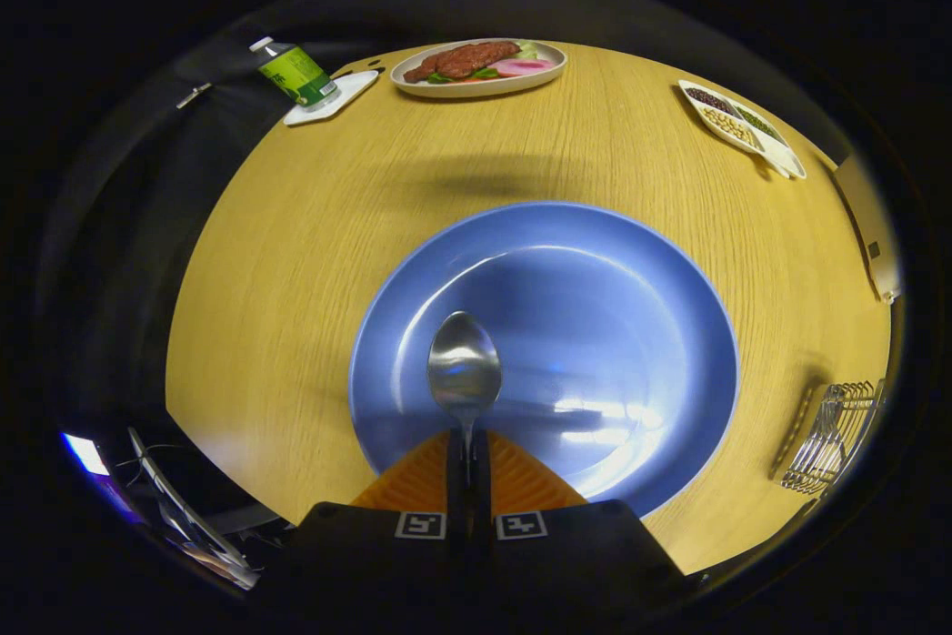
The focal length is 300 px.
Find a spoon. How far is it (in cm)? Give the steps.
Position in the image: (462, 354)
Edges: (437, 403), (501, 380)
Size in the image = √((501 − 437)² + (403 − 380)²) = 68 px
Actual size ≈ 3.7 cm
Depth = focal length × actual size / size in the image = 300 × 3.7 / 68 = 16.3 cm
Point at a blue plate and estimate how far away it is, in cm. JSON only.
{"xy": [592, 299], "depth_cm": 15.8}
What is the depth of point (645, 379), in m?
0.143
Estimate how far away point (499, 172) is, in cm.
19.7
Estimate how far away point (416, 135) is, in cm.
22.6
